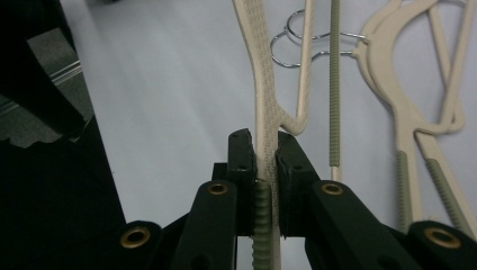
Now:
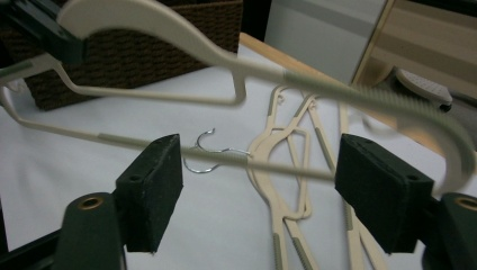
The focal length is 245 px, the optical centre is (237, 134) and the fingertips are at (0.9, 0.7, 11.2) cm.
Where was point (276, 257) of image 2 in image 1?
[401, 182]
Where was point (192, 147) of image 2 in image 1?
[281, 34]
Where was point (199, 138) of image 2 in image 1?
[290, 20]
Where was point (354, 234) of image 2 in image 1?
out of view
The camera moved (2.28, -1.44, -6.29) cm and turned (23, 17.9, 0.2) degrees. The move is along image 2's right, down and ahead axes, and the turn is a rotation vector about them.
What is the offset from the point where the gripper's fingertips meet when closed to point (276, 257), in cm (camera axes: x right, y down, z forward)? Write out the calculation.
Same point in image 1: (401, 182)
Lens distortion: small
With the camera's turn undone = (401, 182) rotated by (-23, -17.9, -0.2) degrees = (323, 282)
Parallax in x = 323 - 276 = 47 px
Pixels from centre = 323 - 237 = 86 px
Depth = (focal length * move right - pixels from centre * move ahead) / parallax = (245 * 2.28 - 86 * (-6.29)) / 47 = (558.6 - (-540.94)) / 47 = 1099.54 / 47 = 23.4 cm
Right of the camera = (x - centre x) * depth / focal length = (276 - 237) * 23.4 / 245 = 3.7 cm
Down from the camera = (y - centre y) * depth / focal length = (257 - 134) * 23.4 / 245 = 11.7 cm
Offset = (right, down, depth) - fingertips = (3.7, 11.7, 23.4) - (0.9, 0.7, 11.2) = (2.8, 11.0, 12.2) cm
Would the fingertips close on that exact spot? no
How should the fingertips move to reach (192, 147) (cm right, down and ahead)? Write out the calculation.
Same point in image 1: (281, 34)
Lens distortion: small
With the camera's turn undone = (281, 34) rotated by (-23, -17.9, -0.2) degrees = (202, 138)
Parallax in x = 202 - 192 = 10 px
Pixels from centre = 202 - 237 = -35 px
Depth = (focal length * move right - pixels from centre * move ahead) / parallax = (245 * 2.28 - (-35) * (-6.29)) / 10 = (558.6 - 220.15) / 10 = 338.45 / 10 = 33.8 cm
Right of the camera = (x - centre x) * depth / focal length = (192 - 237) * 33.8 / 245 = -6.2 cm
Down from the camera = (y - centre y) * depth / focal length = (147 - 134) * 33.8 / 245 = 1.8 cm
Offset = (right, down, depth) - fingertips = (-6.2, 1.8, 33.8) - (0.9, 0.7, 11.2) = (-7.1, 1.1, 22.6) cm
Would the fingertips close on that exact spot? no
